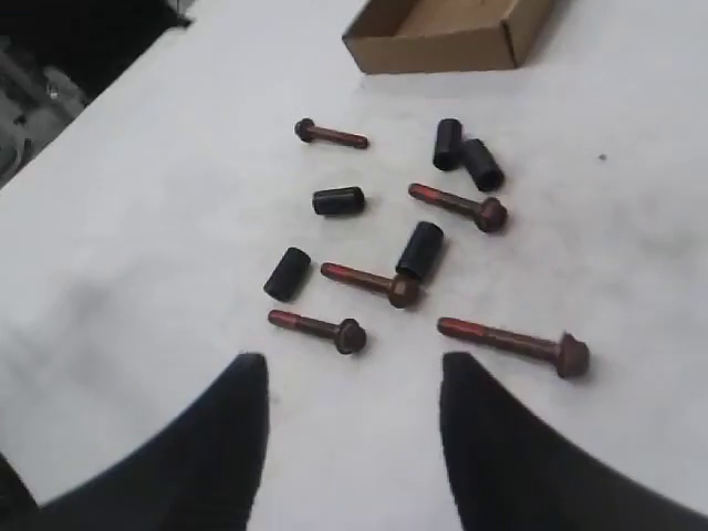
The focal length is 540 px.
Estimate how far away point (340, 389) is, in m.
0.29
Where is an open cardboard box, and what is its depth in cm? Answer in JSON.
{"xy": [448, 33], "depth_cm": 39.9}
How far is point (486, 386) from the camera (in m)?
0.10
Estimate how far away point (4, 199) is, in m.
0.68
